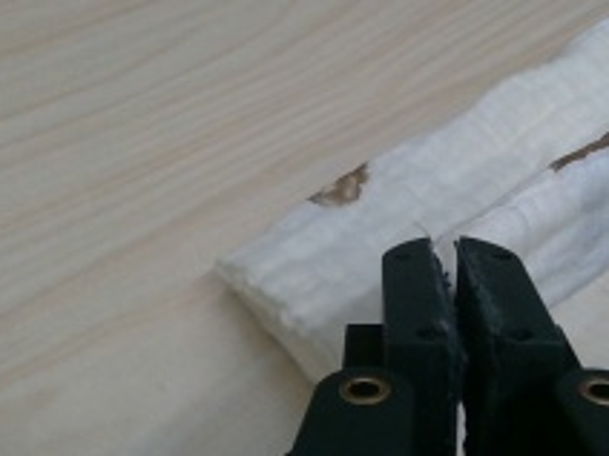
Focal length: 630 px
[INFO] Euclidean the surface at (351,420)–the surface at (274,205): 16.1 cm.
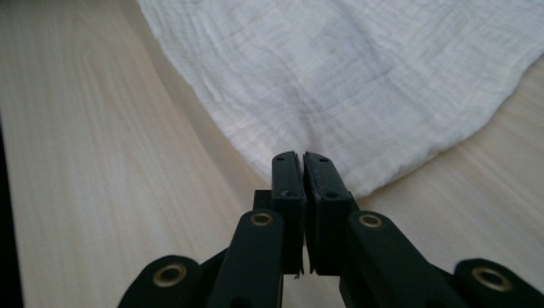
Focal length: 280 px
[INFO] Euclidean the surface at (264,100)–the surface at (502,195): 12.8 cm.
